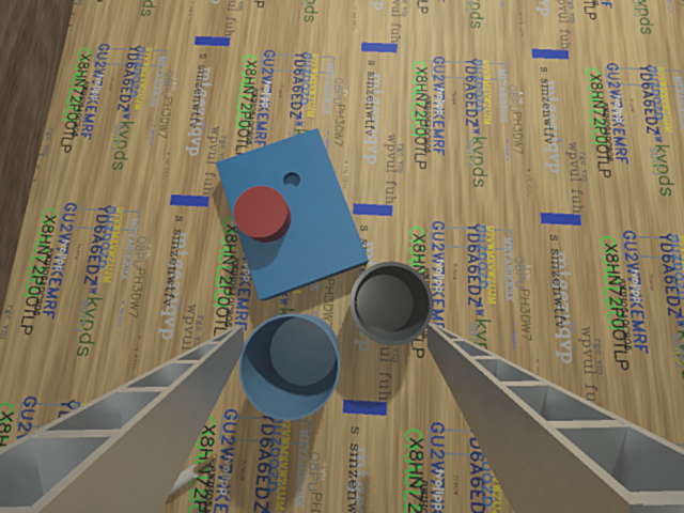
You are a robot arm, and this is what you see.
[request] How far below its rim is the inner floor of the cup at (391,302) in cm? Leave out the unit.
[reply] 4
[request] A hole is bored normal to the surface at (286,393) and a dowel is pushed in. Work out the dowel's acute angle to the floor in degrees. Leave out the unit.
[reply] 2
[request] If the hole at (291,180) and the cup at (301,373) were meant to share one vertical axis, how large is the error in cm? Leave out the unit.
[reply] 13
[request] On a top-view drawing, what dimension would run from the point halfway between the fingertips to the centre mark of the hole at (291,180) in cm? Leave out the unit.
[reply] 12
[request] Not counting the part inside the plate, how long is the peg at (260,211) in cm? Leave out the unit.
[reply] 2
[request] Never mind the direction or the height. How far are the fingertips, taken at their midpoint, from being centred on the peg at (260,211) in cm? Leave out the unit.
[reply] 10
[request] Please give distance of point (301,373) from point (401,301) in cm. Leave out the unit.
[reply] 9
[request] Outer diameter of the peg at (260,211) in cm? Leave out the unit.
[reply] 4
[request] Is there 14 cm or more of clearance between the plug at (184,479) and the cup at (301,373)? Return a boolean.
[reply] False
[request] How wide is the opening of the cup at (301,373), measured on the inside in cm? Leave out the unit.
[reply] 6
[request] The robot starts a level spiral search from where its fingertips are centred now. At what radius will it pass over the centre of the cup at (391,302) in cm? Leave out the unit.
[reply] 4
